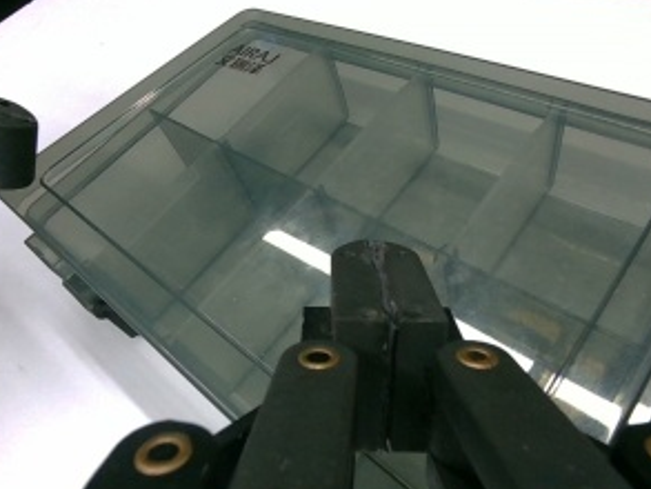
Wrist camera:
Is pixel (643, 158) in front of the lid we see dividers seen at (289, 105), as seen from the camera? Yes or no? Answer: Yes
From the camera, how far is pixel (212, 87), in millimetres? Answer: ~212 millimetres
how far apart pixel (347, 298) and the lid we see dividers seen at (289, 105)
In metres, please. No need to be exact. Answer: ~0.13 metres
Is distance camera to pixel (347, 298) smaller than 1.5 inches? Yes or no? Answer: No
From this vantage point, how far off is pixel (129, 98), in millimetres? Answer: ~204 millimetres
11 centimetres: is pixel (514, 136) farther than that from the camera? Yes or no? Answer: Yes
